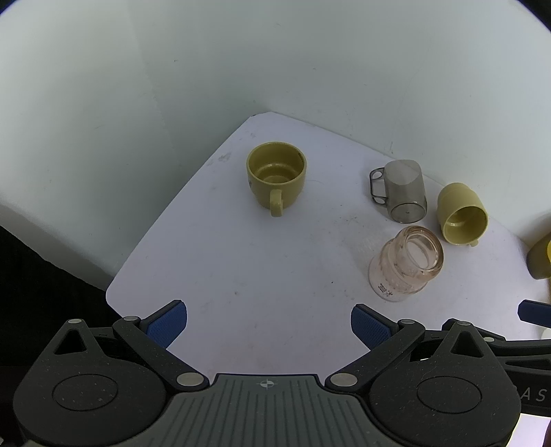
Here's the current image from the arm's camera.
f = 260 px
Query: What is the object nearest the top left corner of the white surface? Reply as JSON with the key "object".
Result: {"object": "olive-yellow mug"}
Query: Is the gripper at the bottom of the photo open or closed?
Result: The gripper is open.
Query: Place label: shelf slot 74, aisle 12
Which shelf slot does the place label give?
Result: Slot 74
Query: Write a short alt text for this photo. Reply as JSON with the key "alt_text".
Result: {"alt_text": "View from above of a black gripper with blue tips over a white surface holding several cups and mugs."}
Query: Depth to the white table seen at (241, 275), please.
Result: 0.378 metres
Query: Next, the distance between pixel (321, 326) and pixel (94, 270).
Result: 0.825 metres
